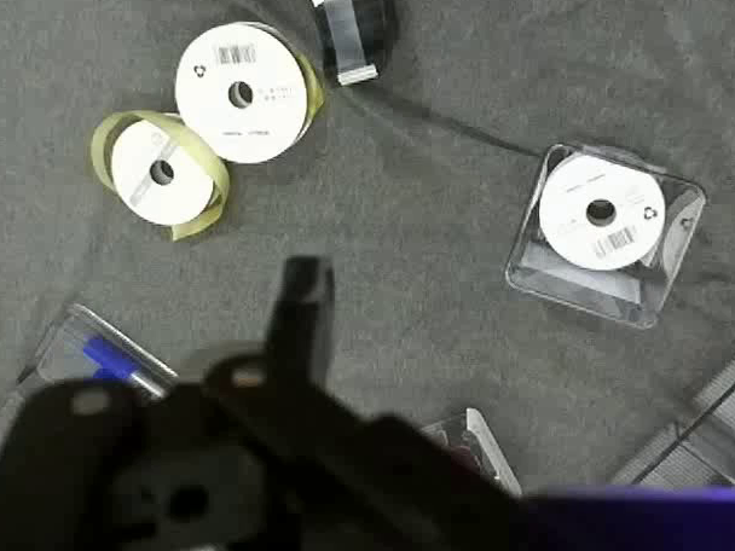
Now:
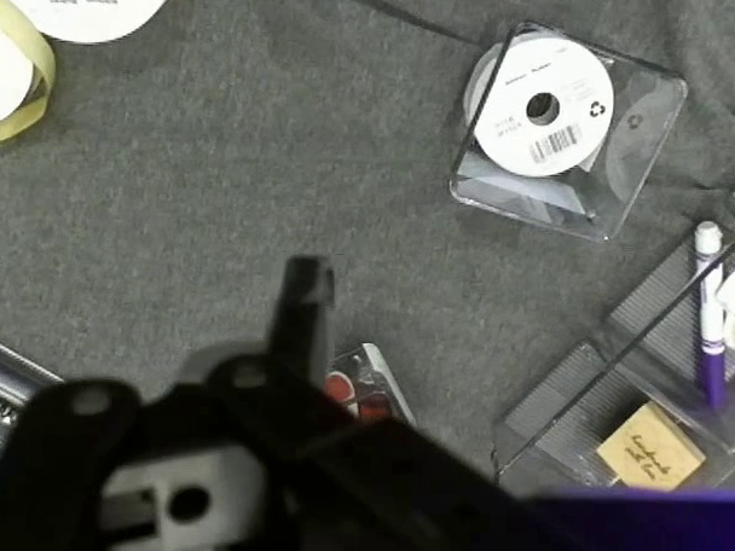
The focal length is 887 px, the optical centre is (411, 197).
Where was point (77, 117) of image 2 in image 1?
[247, 217]
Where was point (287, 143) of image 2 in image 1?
[400, 238]
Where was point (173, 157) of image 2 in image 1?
[315, 248]
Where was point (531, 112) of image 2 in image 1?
[591, 216]
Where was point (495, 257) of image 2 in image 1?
[579, 341]
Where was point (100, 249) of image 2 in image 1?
[265, 318]
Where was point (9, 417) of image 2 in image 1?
hidden
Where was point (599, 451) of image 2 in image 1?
hidden
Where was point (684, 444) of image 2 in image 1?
out of view
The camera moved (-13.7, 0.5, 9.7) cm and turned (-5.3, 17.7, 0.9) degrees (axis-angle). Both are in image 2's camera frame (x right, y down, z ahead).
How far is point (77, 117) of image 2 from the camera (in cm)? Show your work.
In image 1: (247, 217)
Lens distortion: small
Without the rotation = (247, 217) rotated by (5.3, -17.7, -0.9) degrees = (-65, 137)
Parallax in x = -65 - 77 = -142 px
Pixels from centre = -65 - 411 = -476 px
Depth = (focal length * move right - pixels from centre * move ahead) / parallax = (887 * (-13.7) - (-476) * 9.7) / (-142) = (-12151.9 - (-4617.2)) / (-142) = -7534.7 / (-142) = 53.1 cm
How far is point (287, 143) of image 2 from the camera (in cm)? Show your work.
In image 1: (400, 238)
Lens distortion: small
Without the rotation = (400, 238) rotated by (5.3, -17.7, -0.9) degrees = (116, 158)
Parallax in x = 116 - 287 = -171 px
Pixels from centre = 116 - 411 = -295 px
Depth = (focal length * move right - pixels from centre * move ahead) / parallax = (887 * (-13.7) - (-295) * 9.7) / (-171) = (-12151.9 - (-2861.5)) / (-171) = -9290.4 / (-171) = 54.3 cm
